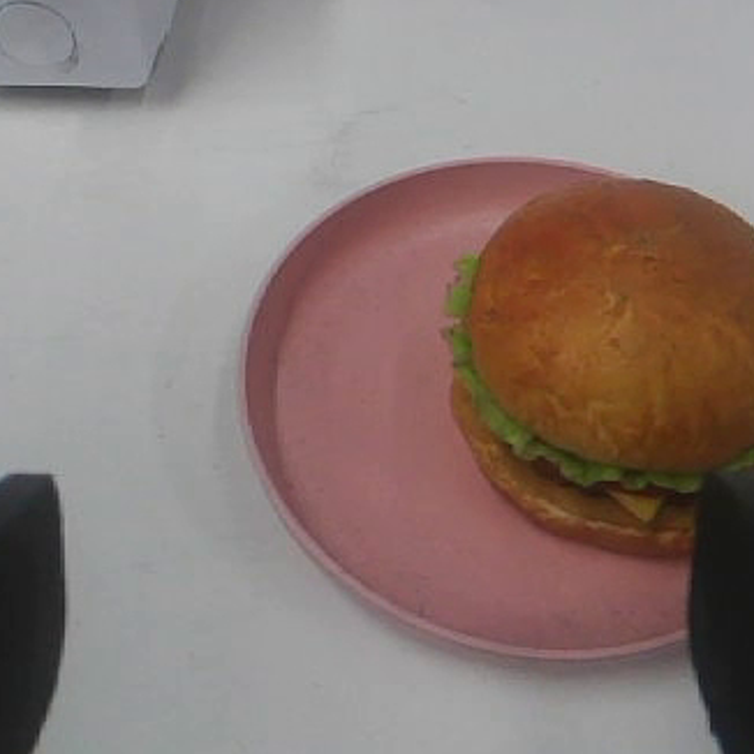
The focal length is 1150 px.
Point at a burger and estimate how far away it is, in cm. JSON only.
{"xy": [634, 355], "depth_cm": 32.7}
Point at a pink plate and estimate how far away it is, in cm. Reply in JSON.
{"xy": [375, 486], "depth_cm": 40.0}
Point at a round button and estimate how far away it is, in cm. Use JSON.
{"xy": [33, 35], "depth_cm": 50.7}
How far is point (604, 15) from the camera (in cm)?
59.4
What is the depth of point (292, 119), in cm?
54.0
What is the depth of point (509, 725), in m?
0.35
